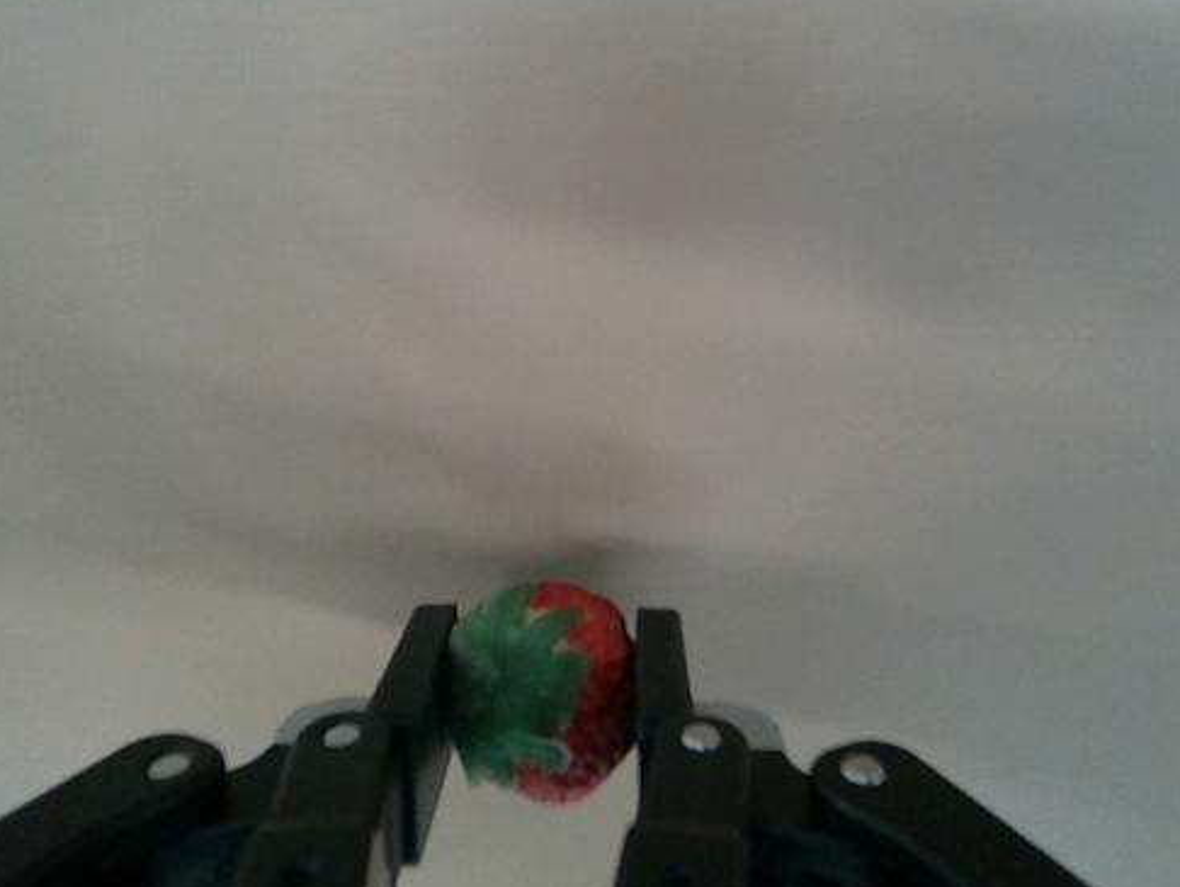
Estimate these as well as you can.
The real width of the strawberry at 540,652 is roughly 26 mm.
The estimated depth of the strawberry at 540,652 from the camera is 134 mm.
